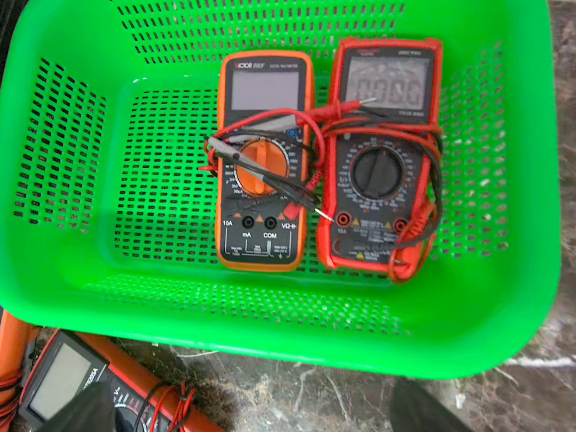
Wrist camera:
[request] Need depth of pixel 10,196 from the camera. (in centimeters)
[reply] 19.8 centimeters.
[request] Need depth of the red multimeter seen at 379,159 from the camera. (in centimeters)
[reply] 22.7 centimeters.
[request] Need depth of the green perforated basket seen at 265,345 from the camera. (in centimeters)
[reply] 17.2 centimeters.
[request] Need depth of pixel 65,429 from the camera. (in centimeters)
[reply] 6.4 centimeters.
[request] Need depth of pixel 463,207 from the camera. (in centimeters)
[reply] 22.9 centimeters.
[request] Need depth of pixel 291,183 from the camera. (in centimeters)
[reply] 23.3 centimeters.
